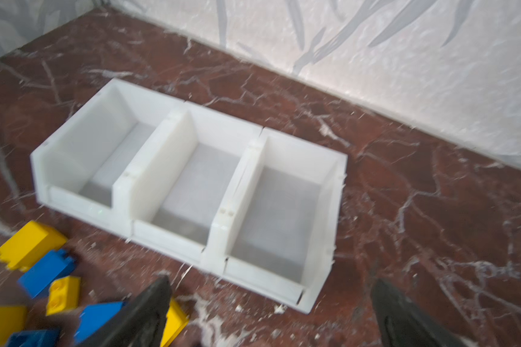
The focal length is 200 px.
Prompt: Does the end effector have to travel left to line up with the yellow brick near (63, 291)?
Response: yes

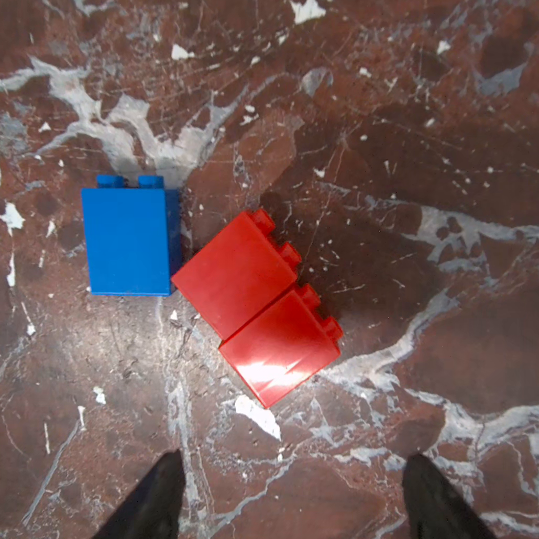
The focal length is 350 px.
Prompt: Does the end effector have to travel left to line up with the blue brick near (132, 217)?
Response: yes

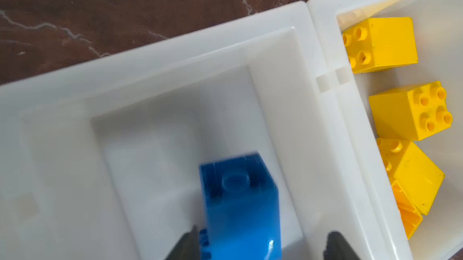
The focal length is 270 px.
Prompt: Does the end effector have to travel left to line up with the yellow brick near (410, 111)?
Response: no

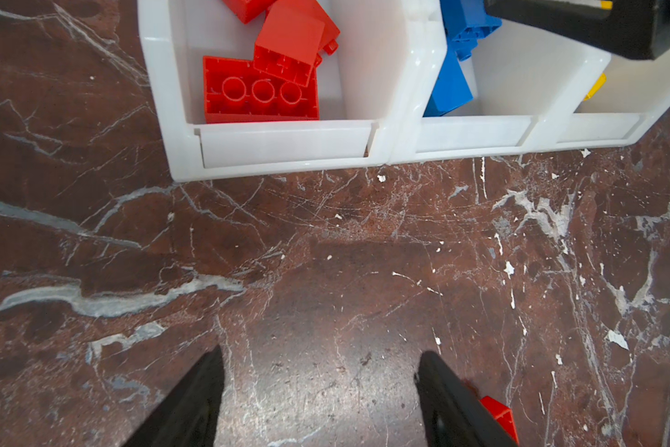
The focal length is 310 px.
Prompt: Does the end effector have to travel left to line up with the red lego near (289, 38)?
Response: yes

